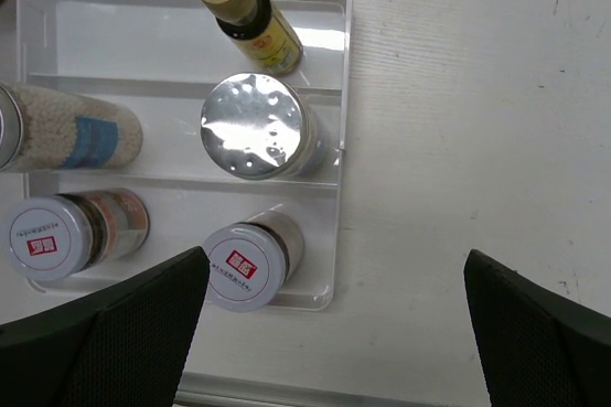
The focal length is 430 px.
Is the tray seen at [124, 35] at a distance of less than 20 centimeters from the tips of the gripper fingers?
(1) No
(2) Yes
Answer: 1
